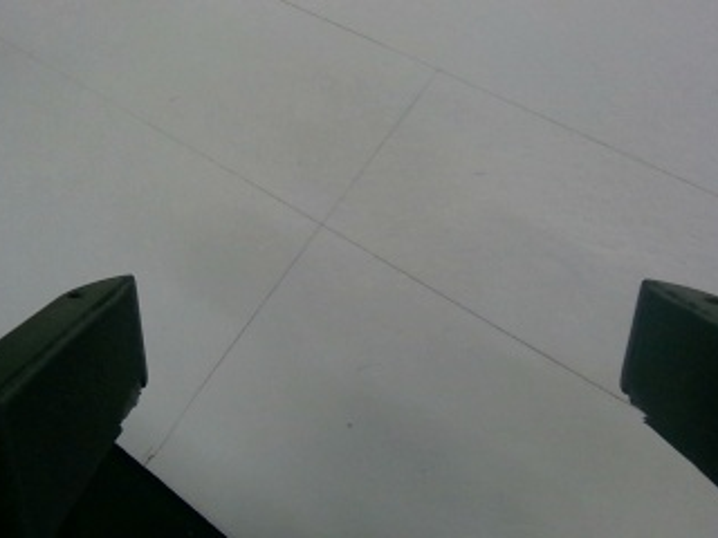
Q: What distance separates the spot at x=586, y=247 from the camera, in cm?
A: Depth: 19.1 centimeters.
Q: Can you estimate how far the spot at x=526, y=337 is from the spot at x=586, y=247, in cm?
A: About 4.4 centimeters, straight-line.
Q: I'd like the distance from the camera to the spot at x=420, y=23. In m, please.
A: I'd say 0.234 meters.
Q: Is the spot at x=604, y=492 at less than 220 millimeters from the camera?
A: Yes
